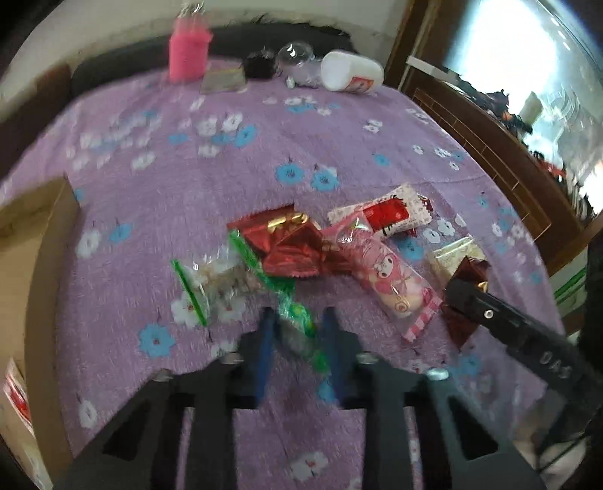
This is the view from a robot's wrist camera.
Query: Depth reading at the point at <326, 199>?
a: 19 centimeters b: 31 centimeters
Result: a: 19 centimeters
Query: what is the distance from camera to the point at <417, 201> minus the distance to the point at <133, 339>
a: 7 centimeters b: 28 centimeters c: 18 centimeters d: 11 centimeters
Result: a: 7 centimeters
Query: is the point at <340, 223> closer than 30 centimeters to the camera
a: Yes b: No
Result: a: Yes
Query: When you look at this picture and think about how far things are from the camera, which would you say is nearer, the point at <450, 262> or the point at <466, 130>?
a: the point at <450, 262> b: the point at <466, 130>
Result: a: the point at <450, 262>
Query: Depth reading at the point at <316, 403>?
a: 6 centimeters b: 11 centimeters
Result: b: 11 centimeters
